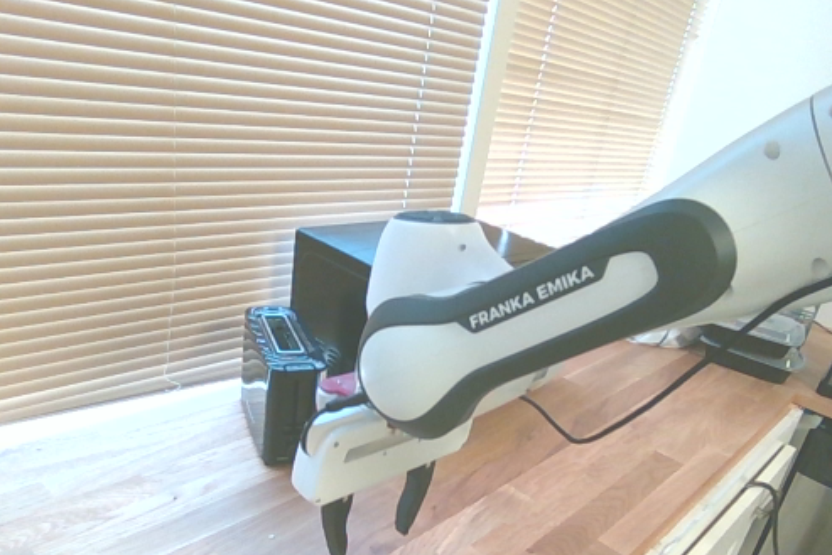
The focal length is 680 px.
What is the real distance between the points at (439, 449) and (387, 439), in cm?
8.1
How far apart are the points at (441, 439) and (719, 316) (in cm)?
35.4
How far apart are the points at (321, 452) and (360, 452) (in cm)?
4.5
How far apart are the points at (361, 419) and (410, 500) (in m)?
0.159
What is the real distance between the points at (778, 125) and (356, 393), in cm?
36.9
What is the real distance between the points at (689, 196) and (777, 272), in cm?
5.9
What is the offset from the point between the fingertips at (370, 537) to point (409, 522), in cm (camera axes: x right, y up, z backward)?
4.0, 1.2, -1.7
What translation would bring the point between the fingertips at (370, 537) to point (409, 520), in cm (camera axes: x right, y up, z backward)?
4.0, 1.4, -1.5
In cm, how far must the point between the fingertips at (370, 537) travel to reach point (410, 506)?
5.2
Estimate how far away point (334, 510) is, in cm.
63.4
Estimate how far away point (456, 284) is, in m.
0.535
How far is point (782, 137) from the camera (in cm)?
34.3
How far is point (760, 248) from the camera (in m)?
0.342
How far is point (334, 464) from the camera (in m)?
0.584
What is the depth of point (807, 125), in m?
0.335
